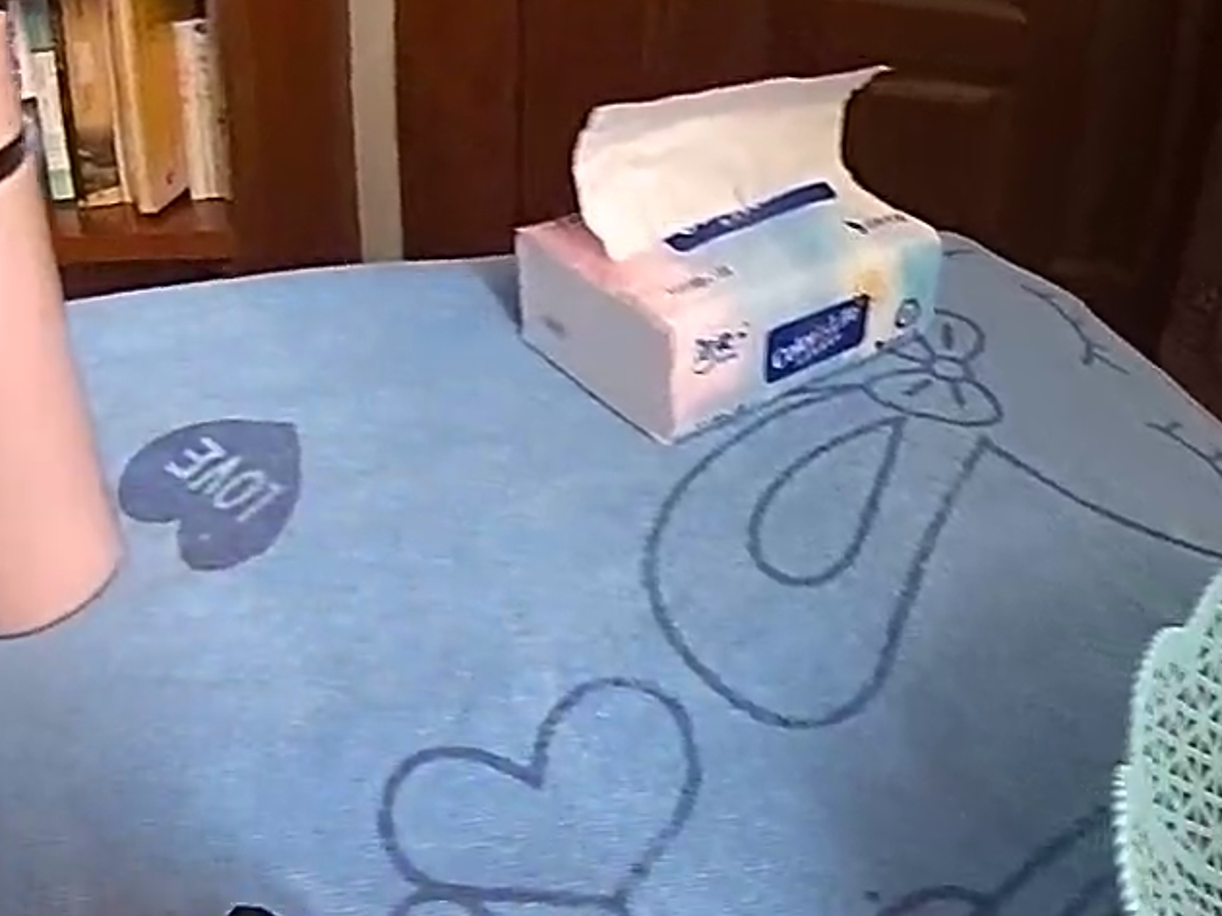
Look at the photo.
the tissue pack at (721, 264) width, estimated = 13 centimeters
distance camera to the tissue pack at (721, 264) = 37 centimeters
